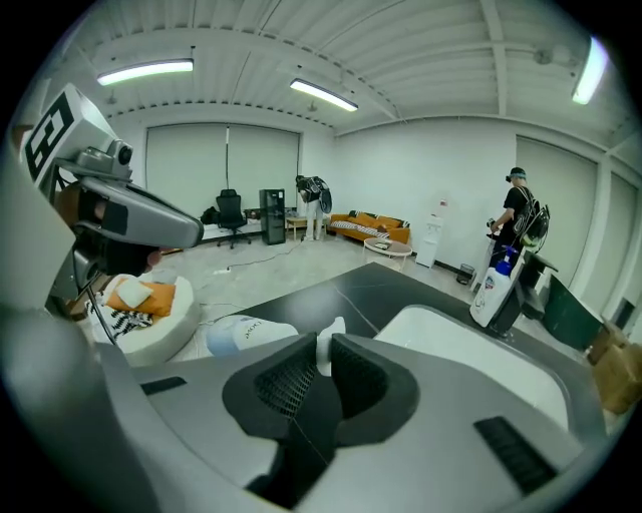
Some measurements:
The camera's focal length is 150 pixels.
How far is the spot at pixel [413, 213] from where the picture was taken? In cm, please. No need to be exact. around 270cm
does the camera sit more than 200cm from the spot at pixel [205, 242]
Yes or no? yes
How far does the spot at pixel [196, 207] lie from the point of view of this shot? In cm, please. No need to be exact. around 261cm
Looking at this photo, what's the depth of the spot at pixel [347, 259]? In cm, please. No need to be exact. around 256cm
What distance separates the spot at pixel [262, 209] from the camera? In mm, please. around 2869mm
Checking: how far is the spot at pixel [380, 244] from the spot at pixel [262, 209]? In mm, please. around 2381mm
